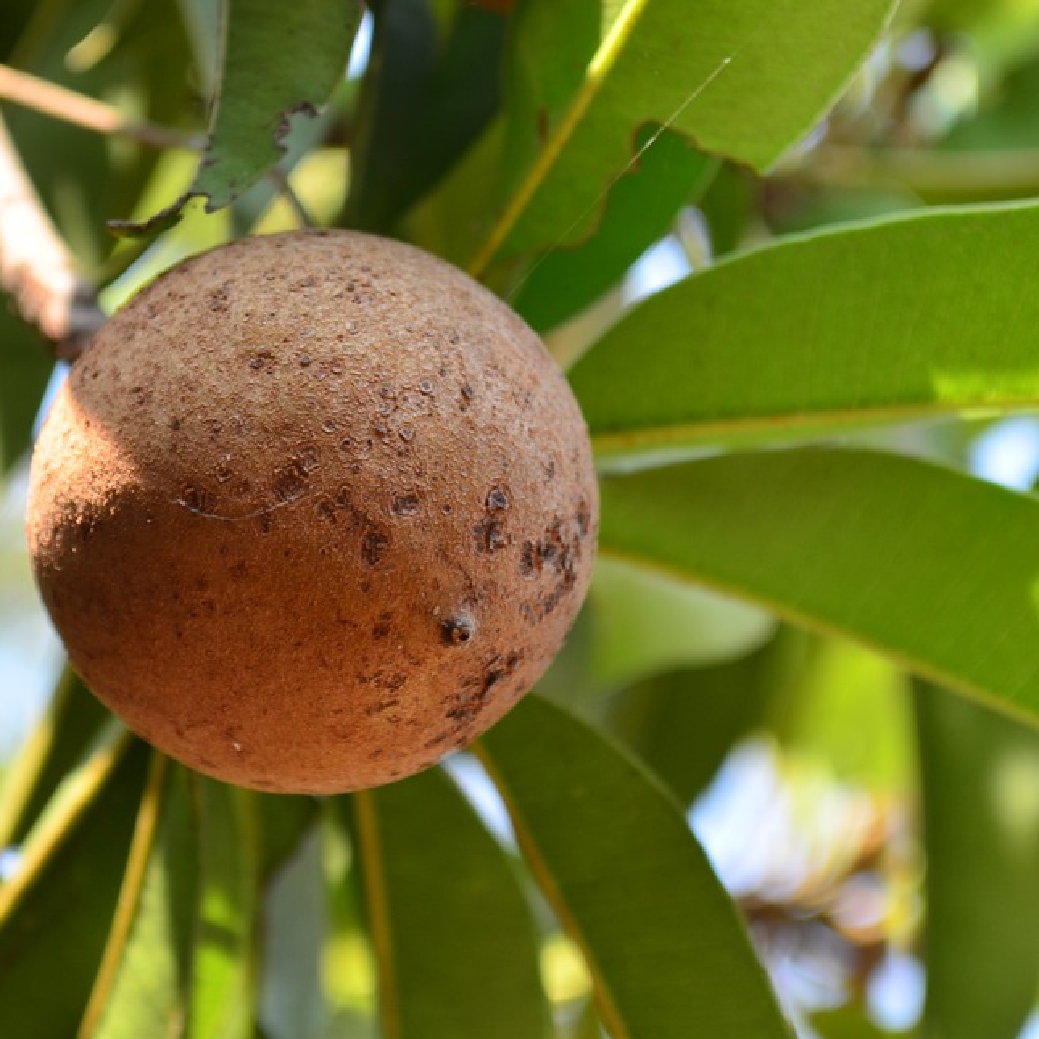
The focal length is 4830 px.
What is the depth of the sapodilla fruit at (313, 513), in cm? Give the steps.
Edges: (26, 513), (600, 513)
True span ~ 5.7 cm
Span in the image = 600 - 26 = 574 px
Depth = focal length * true span / span in the image = 4830 * 5.7 / 574 = 48.0 cm
